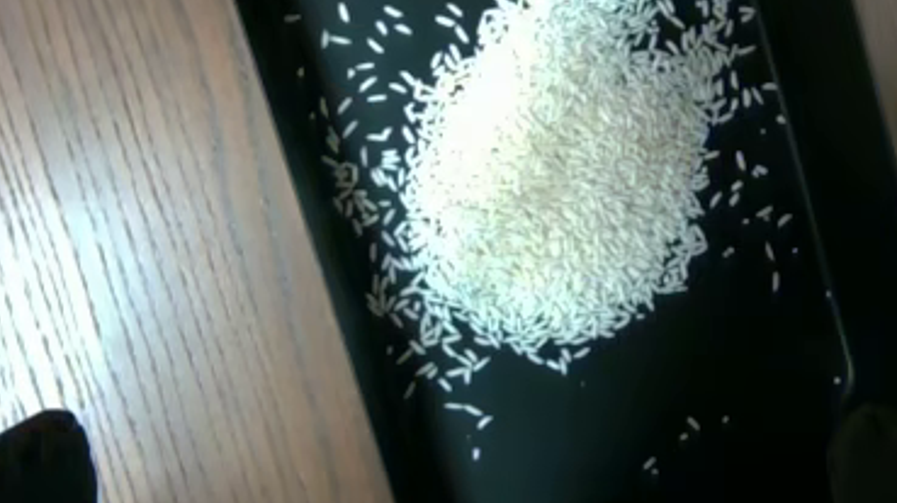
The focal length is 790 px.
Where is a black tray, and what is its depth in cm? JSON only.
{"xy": [752, 360], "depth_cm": 29.1}
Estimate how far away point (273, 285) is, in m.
0.268
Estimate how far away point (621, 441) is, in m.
0.284
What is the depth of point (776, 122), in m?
0.290
